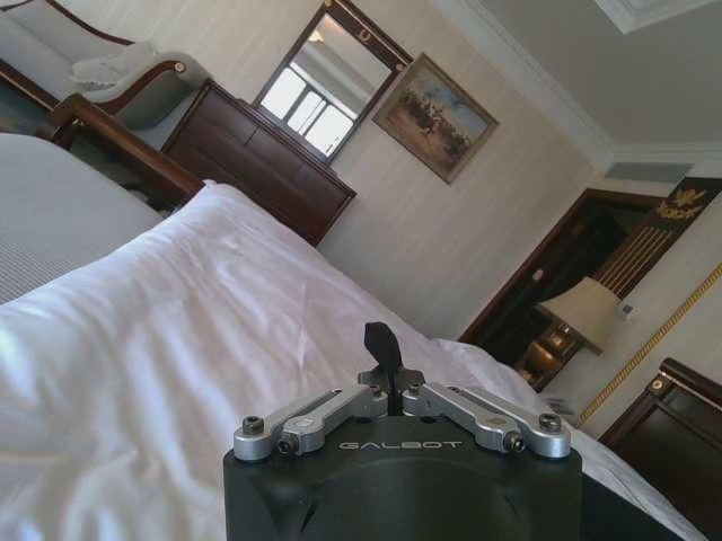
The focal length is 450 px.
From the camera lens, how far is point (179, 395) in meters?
0.418

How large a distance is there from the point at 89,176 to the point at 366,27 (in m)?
2.444

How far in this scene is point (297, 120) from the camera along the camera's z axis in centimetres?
317.9

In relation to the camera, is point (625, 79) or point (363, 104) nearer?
point (625, 79)

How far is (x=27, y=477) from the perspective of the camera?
256mm

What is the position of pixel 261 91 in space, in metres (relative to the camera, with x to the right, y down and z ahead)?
(-0.717, -1.287, 3.085)

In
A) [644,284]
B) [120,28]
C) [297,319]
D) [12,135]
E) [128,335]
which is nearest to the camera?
[128,335]

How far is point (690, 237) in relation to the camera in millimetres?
2507

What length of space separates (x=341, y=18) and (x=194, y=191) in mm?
2239

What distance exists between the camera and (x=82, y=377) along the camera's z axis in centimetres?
35.5

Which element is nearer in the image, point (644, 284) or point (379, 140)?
point (644, 284)

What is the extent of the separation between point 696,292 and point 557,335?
0.703 meters

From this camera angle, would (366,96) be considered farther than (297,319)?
Yes

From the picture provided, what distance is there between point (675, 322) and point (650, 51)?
58.69 inches

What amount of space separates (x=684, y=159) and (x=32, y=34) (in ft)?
13.684

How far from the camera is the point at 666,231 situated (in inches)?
104.23

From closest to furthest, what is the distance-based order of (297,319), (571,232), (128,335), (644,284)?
(128,335), (297,319), (644,284), (571,232)

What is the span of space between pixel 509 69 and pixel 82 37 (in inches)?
114.42

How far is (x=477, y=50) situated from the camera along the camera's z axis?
3.264 meters

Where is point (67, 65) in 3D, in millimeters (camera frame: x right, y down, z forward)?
(-1705, -1209, 2528)

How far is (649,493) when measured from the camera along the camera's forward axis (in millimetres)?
1585

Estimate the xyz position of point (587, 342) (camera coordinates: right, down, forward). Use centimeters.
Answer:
(122.0, 36.0, 242.4)

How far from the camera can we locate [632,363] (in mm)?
2318
